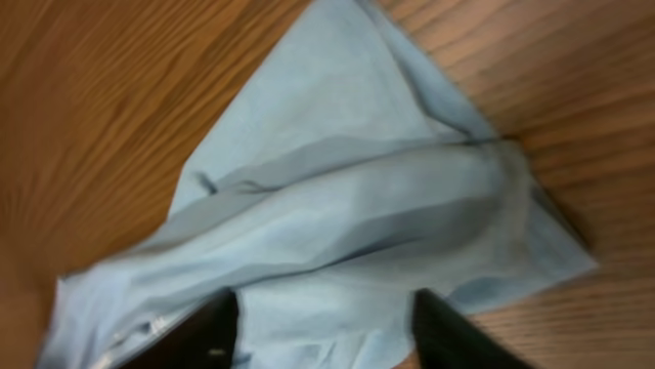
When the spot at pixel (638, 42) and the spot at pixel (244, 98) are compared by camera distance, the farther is the spot at pixel (244, 98).
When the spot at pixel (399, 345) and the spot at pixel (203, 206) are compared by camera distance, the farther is the spot at pixel (203, 206).
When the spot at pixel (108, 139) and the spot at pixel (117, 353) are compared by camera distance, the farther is the spot at pixel (117, 353).
